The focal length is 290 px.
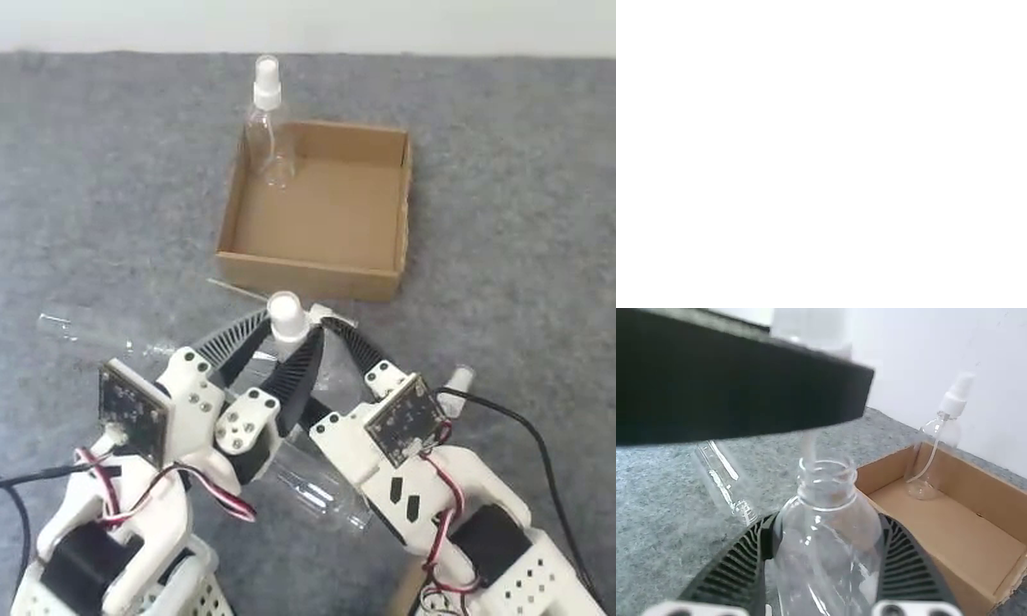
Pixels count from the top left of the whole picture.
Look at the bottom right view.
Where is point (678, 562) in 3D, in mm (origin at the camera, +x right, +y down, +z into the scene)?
(-122, 82, 238)

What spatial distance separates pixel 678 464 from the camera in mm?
343

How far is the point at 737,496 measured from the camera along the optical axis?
0.312 metres

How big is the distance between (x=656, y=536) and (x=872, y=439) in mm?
321

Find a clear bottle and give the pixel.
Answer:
(828, 542)

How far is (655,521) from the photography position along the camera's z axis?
0.270 metres

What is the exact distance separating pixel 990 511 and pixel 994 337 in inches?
9.48

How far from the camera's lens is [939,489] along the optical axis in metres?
0.368

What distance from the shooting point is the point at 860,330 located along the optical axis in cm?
53.2

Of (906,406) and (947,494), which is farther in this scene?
(906,406)

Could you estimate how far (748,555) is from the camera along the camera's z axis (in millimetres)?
97

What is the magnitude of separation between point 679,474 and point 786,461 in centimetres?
12.6

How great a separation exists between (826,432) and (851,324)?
0.226 meters

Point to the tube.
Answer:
(807,445)

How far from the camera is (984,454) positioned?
459mm

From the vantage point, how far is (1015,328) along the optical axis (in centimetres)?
37.7

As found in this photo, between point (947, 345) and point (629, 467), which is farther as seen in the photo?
point (947, 345)

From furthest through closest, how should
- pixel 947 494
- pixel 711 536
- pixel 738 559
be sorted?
pixel 947 494
pixel 711 536
pixel 738 559

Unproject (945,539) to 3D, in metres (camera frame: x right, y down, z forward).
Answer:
(0.122, 0.079, 0.300)
